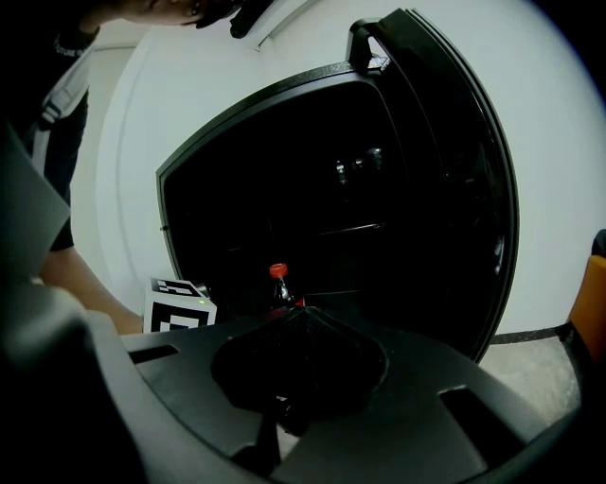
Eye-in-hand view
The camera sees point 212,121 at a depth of 12.6 centimetres.
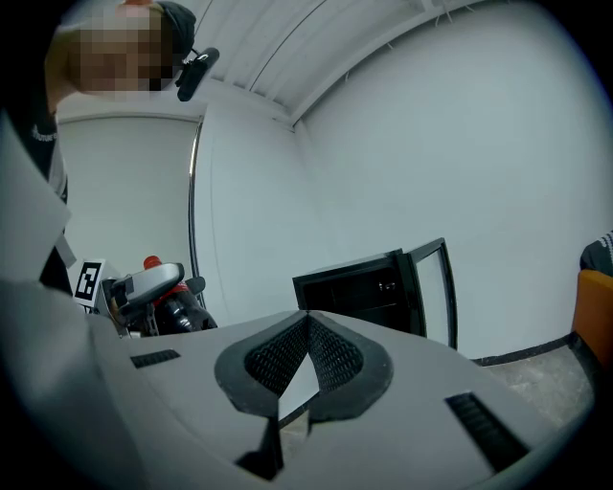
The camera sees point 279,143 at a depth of 126.8 centimetres.
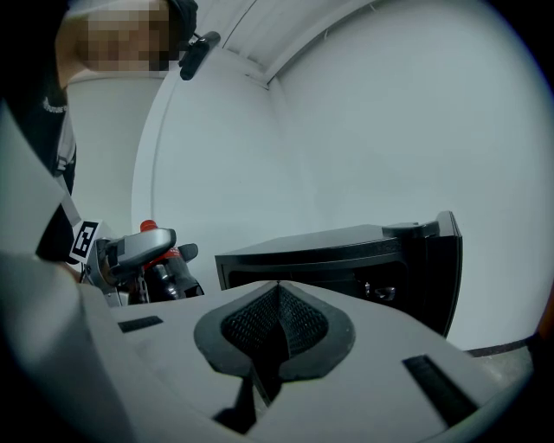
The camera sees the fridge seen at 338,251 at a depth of 17.1 centimetres.
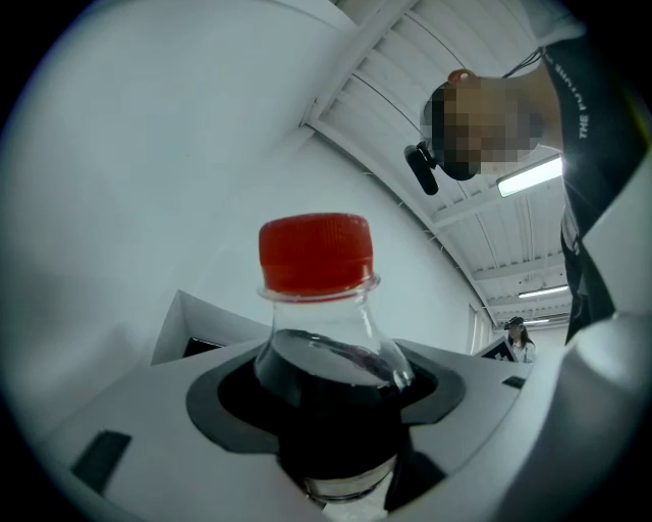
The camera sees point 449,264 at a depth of 214.4 centimetres.
